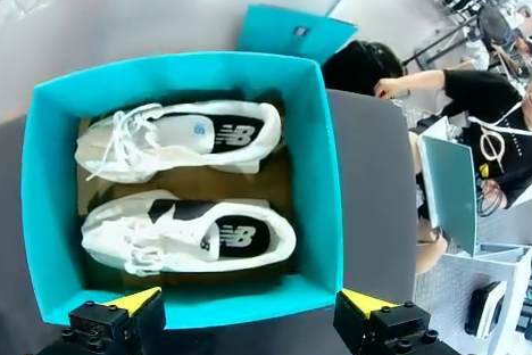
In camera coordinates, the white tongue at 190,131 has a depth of 28.0 cm.
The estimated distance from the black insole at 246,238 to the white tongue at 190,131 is 15.8 cm.
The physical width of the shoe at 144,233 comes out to 8.5 cm.
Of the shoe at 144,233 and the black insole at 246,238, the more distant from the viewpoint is the black insole.
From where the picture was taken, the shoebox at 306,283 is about 31.8 cm away.
